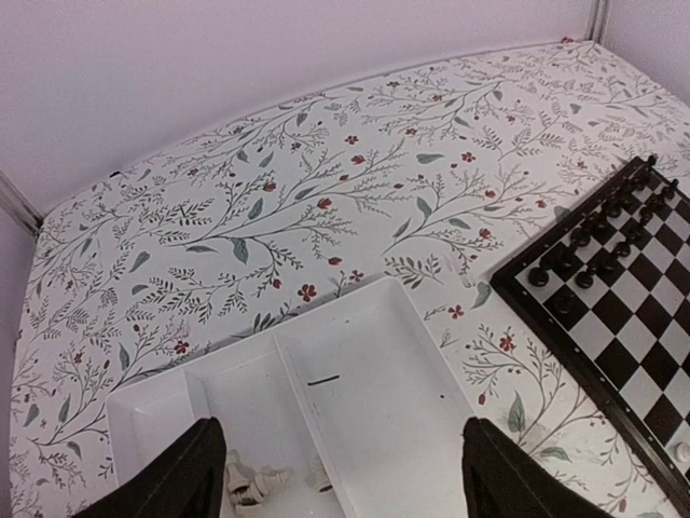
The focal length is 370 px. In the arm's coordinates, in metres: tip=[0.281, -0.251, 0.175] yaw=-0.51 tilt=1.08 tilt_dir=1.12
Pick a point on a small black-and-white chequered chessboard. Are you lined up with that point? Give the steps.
Small black-and-white chequered chessboard: pixel (621, 335)
Going straight down, the gripper lands at: (373, 467)
Gap right in the picture ≈ 0.208 m
Gap up in the picture ≈ 0.071 m
Picture right, in the arm's axes = (cos(yaw), sin(yaw)) = (cos(-0.51), sin(-0.51)) = (0.873, -0.488)
Picture up, in the arm's axes = (-sin(yaw), cos(yaw)) = (0.488, 0.873)
Move = gap right * picture right + gap up * picture up = 0.208 * (0.873, -0.488) + 0.071 * (0.488, 0.873) = (0.216, -0.040) m
Target = tip + move = (0.281, -0.251) + (0.216, -0.040) = (0.497, -0.291) m
Distance to move = sqrt(0.216^2 + (-0.040)^2) = 0.220 m
Lined up (within 0.02 m)? 0.220 >= 0.02, so no
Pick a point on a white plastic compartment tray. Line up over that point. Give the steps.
White plastic compartment tray: pixel (384, 423)
Going straight down, the gripper lands at: (373, 467)
Gap right in the picture ≈ 0.009 m
Gap up in the picture ≈ 0.033 m
Picture right, in the arm's axes = (cos(yaw), sin(yaw)) = (cos(-0.51), sin(-0.51)) = (0.873, -0.488)
Picture up, in the arm's axes = (-sin(yaw), cos(yaw)) = (0.488, 0.873)
Move = gap right * picture right + gap up * picture up = 0.009 * (0.873, -0.488) + 0.033 * (0.488, 0.873) = (0.024, 0.024) m
Target = tip + move = (0.281, -0.251) + (0.024, 0.024) = (0.305, -0.227) m
Distance to move = sqrt(0.024^2 + 0.024^2) = 0.034 m
Lined up already (within 0.02 m)? 0.034 >= 0.02, so no
